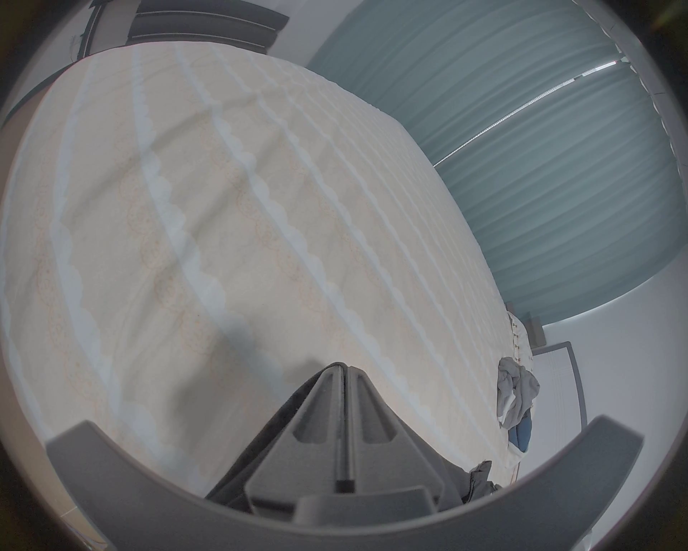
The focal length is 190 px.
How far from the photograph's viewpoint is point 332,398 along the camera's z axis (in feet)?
0.22

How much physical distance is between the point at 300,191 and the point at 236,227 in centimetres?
7.8

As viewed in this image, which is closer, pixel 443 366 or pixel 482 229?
pixel 443 366

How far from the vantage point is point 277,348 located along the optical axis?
11.1 cm

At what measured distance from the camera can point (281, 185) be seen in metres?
0.16

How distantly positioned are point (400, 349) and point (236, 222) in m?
0.19

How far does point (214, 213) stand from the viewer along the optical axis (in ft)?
0.36

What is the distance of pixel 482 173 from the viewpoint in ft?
3.47

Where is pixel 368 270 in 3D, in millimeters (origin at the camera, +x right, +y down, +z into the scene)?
(27, -5, 194)

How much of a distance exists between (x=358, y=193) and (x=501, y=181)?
1.49 metres

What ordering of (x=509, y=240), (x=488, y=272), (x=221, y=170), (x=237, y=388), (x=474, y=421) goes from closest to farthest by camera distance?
(x=237, y=388) → (x=221, y=170) → (x=474, y=421) → (x=488, y=272) → (x=509, y=240)

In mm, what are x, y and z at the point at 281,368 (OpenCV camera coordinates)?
(-39, 59, 107)

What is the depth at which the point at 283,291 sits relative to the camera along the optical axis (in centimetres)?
12.7

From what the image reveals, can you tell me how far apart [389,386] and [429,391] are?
8.2cm

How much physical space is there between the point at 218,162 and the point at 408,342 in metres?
0.26

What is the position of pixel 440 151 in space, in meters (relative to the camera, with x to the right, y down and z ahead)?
(0.742, -0.946, 1.150)

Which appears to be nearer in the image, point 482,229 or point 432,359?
point 432,359

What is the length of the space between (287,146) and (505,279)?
1.81m

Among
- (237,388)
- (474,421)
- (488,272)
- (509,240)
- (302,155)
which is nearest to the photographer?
(237,388)

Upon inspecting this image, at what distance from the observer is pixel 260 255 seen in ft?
0.41

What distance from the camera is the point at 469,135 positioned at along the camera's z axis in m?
0.98

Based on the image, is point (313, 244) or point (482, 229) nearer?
point (313, 244)

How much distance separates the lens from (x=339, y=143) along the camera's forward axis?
0.26 meters
